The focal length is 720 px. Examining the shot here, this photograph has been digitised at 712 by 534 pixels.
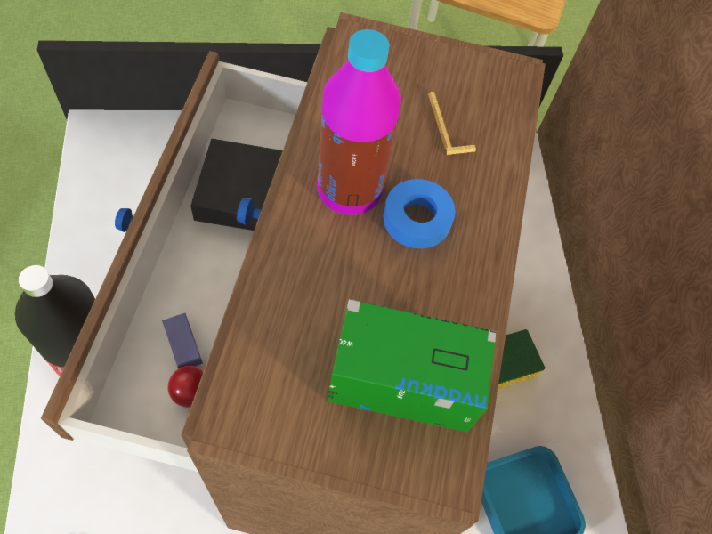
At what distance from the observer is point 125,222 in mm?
802

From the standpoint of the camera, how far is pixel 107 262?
1.116 meters

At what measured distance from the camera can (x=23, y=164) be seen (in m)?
2.207

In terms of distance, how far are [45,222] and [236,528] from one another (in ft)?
4.896

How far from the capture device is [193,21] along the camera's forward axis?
2541mm

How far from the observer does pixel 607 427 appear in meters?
1.137

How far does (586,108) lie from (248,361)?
2.718 ft

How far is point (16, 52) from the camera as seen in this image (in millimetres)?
2411

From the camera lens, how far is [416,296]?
25.59 inches

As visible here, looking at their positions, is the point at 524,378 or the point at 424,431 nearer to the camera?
the point at 424,431

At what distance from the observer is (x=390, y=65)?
2.553 ft

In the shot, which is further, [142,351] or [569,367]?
[569,367]

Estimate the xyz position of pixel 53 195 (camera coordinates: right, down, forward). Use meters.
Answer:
(-0.915, -0.217, 2.165)

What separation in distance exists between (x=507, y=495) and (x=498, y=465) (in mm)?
42

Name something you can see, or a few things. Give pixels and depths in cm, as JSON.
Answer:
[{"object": "block", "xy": [182, 341], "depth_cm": 76.7}, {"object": "hex key", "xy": [444, 132], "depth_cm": 73.3}, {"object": "ball", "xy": [184, 384], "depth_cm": 72.1}, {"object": "box", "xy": [412, 366], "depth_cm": 54.5}]

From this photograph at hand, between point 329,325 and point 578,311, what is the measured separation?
73.3cm

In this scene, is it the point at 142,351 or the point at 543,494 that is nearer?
the point at 142,351

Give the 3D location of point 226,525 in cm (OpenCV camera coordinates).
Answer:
(-16.8, 33.6, 92.8)
